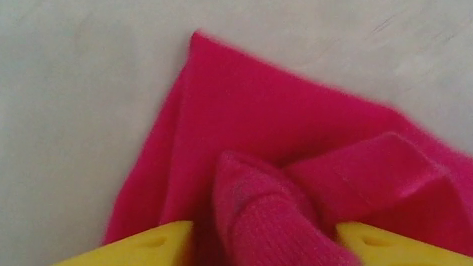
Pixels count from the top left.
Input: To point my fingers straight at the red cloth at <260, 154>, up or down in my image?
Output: up
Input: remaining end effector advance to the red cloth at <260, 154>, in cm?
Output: 1.4
